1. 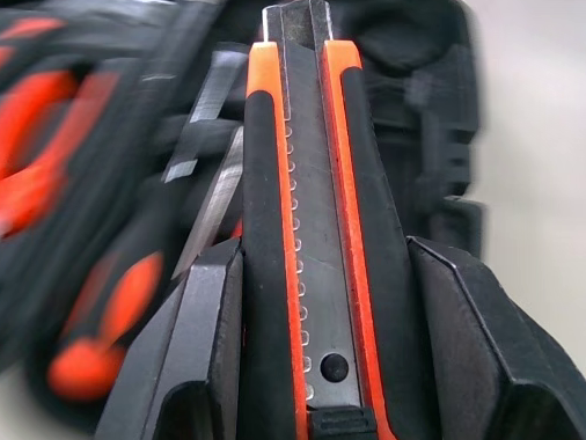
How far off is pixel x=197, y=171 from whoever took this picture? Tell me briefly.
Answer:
181 mm, roughly.
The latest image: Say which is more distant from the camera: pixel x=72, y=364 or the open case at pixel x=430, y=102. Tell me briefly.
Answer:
The open case at pixel x=430, y=102 lies farther out.
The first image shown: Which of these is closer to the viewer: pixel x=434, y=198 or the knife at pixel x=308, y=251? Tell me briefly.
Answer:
The knife at pixel x=308, y=251 is nearer.
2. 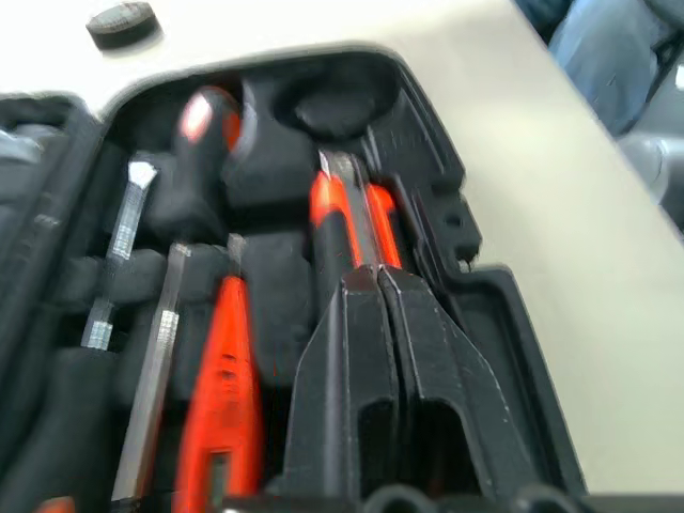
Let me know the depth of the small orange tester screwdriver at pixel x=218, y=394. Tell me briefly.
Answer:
104 mm.
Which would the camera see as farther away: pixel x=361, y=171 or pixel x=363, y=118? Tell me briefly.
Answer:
I'd go with pixel x=363, y=118.
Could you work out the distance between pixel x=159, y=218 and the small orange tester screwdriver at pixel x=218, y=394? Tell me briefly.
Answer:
Around 69 mm.
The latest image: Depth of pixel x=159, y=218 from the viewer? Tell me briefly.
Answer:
Around 143 mm.
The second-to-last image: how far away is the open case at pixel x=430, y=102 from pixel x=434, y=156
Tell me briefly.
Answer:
31 mm or so.
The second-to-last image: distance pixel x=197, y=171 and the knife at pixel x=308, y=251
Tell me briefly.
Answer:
I'd say 101 mm.
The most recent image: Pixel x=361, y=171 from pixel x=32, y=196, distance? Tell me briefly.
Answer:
I'd say 122 mm.
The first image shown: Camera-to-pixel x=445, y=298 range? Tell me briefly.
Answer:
Pixel x=445, y=298 sits about 73 mm away.
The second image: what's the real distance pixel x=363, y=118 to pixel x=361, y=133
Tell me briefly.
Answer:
It's about 11 mm.
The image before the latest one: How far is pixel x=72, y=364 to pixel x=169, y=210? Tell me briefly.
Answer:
Roughly 63 mm in a straight line.
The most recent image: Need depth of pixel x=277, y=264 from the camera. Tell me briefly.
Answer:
Maybe 127 mm.
